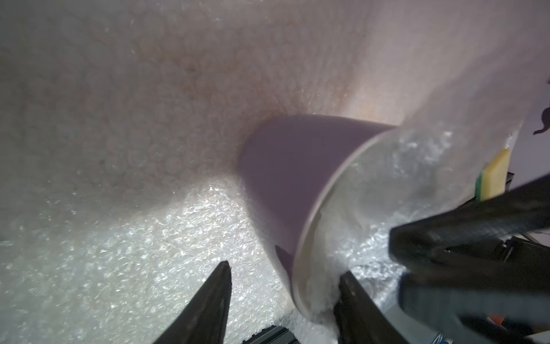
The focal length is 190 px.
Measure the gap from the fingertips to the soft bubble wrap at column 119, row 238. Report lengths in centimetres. 9.7 centimeters
